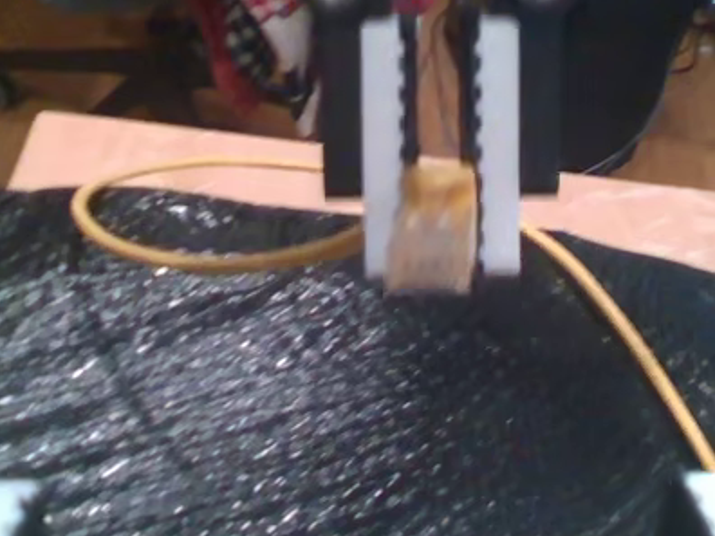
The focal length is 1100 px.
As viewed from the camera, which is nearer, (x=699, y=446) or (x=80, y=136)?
(x=699, y=446)

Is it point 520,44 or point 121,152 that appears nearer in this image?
point 520,44

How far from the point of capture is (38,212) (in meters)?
0.53

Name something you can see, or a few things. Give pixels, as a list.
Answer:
- plug (437, 242)

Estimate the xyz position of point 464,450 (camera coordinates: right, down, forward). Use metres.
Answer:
(0.045, 0.076, 0.466)

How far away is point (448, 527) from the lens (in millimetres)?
441

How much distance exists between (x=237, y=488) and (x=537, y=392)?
0.14 meters

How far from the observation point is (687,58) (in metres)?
2.30

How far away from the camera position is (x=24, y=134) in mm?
1894

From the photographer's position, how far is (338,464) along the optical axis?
1.499 feet

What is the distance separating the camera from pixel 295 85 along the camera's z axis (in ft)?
4.29

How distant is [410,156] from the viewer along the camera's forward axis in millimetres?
199

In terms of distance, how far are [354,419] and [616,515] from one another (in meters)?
0.11

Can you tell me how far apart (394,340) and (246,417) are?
7.8 cm

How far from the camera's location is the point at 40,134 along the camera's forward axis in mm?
695

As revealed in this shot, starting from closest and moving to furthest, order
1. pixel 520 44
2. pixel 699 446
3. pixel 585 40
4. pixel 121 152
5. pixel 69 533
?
pixel 520 44, pixel 69 533, pixel 699 446, pixel 121 152, pixel 585 40

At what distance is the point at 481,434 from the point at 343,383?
0.06 m

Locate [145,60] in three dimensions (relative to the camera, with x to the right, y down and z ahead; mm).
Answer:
(-353, -346, 1833)
